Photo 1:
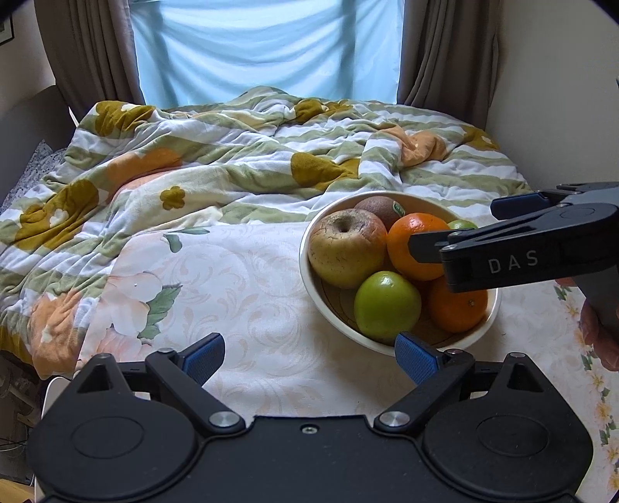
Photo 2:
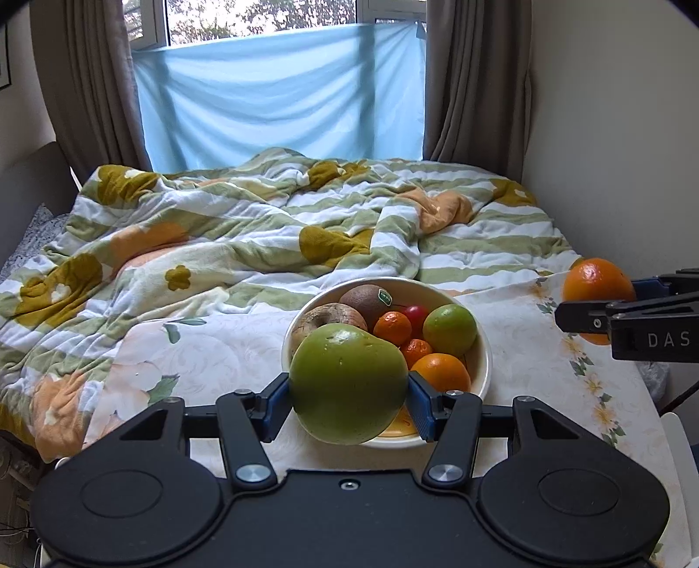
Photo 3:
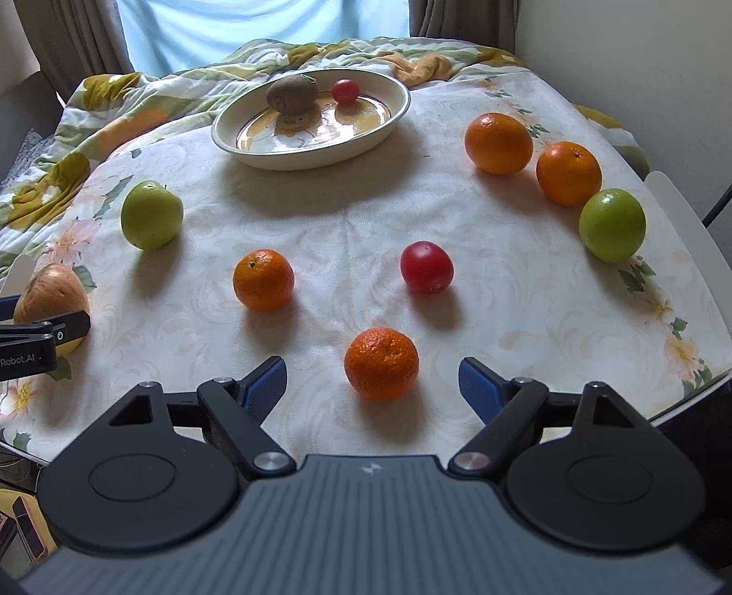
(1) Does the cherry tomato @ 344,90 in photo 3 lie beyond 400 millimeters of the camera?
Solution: No
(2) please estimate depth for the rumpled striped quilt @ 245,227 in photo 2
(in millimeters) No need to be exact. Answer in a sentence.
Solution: From the lens, the rumpled striped quilt @ 245,227 in photo 2 is about 804 millimeters away.
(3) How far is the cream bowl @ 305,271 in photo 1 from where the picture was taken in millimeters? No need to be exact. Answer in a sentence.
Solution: The z-distance from the camera to the cream bowl @ 305,271 in photo 1 is 241 millimeters.
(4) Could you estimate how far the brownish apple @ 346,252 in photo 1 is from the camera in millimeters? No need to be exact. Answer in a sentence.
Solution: The brownish apple @ 346,252 in photo 1 is at a depth of 218 millimeters.
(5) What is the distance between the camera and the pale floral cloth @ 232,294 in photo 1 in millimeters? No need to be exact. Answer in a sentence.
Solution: The pale floral cloth @ 232,294 in photo 1 is at a depth of 269 millimeters.
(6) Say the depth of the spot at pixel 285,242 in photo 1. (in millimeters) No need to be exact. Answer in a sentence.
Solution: The z-distance from the camera to the spot at pixel 285,242 in photo 1 is 310 millimeters.
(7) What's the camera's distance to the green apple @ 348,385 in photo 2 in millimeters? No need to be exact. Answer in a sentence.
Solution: The distance between the lens and the green apple @ 348,385 in photo 2 is 112 millimeters.
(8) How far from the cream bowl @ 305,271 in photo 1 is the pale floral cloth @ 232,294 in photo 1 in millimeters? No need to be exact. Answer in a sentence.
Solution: Measured in 3D, the distance from the pale floral cloth @ 232,294 in photo 1 to the cream bowl @ 305,271 in photo 1 is 78 millimeters.
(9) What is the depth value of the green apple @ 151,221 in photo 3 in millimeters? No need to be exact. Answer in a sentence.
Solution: The picture puts the green apple @ 151,221 in photo 3 at a depth of 214 millimeters.
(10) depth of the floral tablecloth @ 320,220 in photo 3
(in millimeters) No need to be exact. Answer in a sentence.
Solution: The range from the camera to the floral tablecloth @ 320,220 in photo 3 is 242 millimeters.
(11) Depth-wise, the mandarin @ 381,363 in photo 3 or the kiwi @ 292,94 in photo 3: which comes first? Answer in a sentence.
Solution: Comparing the mandarin @ 381,363 in photo 3 with the kiwi @ 292,94 in photo 3, the nearer to the camera is the mandarin.
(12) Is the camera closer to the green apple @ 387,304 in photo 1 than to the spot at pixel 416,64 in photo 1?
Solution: Yes
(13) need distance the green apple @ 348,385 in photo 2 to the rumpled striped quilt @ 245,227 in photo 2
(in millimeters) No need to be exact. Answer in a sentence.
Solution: In the real scene, the green apple @ 348,385 in photo 2 and the rumpled striped quilt @ 245,227 in photo 2 are separated by 778 millimeters, point to point.
